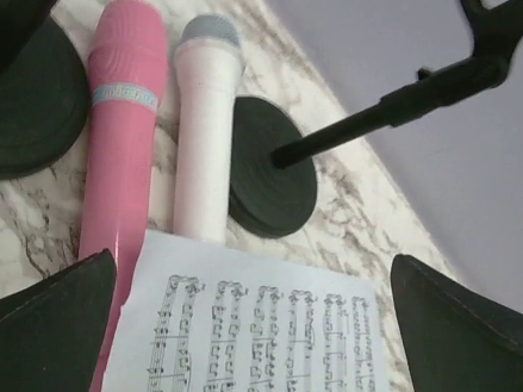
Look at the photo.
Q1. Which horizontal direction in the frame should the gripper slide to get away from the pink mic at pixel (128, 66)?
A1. Right.

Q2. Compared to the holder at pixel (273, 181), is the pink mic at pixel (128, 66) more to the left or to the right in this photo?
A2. Left.

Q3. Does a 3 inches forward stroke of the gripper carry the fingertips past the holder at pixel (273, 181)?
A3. No.

